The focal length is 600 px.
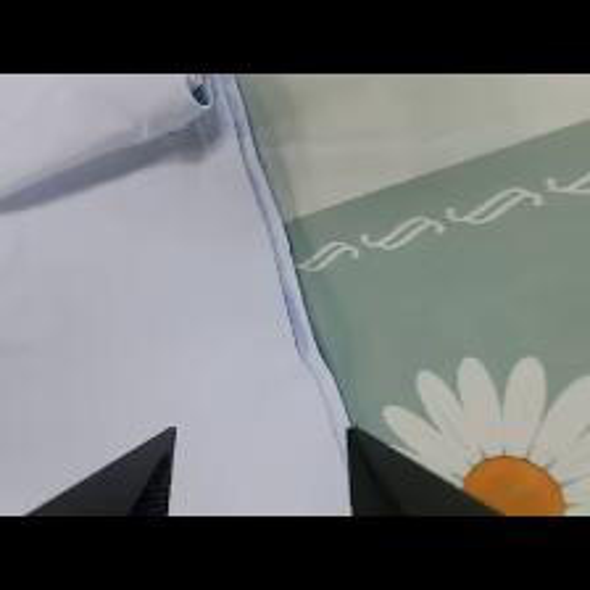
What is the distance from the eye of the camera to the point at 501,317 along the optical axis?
0.224 metres

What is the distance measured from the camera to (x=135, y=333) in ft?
1.033

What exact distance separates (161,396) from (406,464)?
179mm

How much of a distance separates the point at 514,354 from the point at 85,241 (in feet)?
0.701

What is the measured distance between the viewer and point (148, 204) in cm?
29.0

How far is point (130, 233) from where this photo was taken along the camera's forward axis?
11.82 inches

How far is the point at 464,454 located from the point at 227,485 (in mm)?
122

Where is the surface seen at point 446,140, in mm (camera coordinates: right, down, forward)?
(69, -68, 219)

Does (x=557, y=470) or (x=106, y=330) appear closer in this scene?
(x=557, y=470)

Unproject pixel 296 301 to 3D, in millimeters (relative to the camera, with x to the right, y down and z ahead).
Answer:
(18, -12, 265)

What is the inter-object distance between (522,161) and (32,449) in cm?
31.7

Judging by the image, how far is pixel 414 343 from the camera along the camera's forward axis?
0.798 feet

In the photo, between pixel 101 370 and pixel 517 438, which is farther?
pixel 101 370

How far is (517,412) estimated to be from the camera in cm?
22.9

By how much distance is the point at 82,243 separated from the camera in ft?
1.042

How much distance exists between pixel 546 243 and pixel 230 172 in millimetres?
131

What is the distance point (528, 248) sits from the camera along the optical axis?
214 mm

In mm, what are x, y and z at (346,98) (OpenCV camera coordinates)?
(35, -88, 232)

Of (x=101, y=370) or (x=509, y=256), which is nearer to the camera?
(x=509, y=256)

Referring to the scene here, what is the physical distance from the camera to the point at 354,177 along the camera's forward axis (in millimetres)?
239

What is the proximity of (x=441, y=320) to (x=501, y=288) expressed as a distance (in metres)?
0.025
